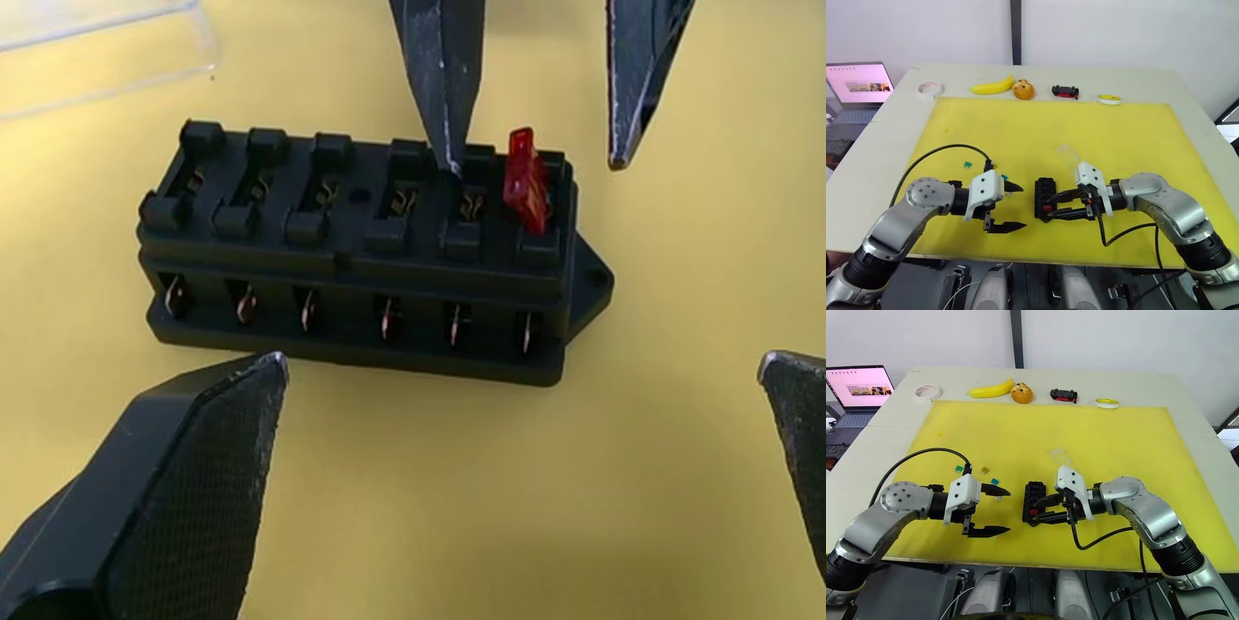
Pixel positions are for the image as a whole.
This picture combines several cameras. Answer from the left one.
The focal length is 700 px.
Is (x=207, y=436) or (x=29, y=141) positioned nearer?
(x=207, y=436)

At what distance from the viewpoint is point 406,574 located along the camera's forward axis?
0.438 ft

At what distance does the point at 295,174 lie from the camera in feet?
0.519

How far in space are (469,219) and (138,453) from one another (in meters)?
0.093

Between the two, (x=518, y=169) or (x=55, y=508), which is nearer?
(x=55, y=508)

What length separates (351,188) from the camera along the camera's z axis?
15.6 centimetres

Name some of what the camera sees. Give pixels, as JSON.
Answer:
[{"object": "clear cover", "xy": [50, 38]}]

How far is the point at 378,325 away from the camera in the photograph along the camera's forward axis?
0.155 m

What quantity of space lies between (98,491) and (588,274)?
0.410 feet

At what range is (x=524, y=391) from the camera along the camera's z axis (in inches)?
6.12

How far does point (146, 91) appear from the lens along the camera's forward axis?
0.221 metres

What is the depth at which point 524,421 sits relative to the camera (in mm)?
151

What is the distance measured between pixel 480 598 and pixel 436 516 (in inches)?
0.73

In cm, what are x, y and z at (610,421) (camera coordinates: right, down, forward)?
(4.3, 2.4, 14.8)

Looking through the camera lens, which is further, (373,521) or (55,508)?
(373,521)

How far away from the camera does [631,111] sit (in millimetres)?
129

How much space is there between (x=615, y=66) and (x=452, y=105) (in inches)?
1.39

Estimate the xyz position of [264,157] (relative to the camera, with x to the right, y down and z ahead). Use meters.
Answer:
(-0.034, -0.035, 0.160)
